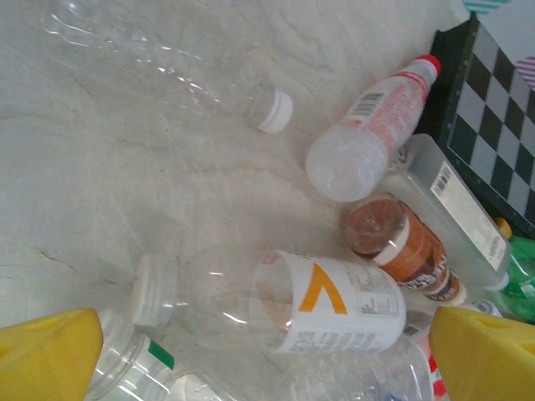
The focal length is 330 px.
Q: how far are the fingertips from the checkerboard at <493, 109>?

roughly 394 mm

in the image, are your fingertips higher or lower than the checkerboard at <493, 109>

lower

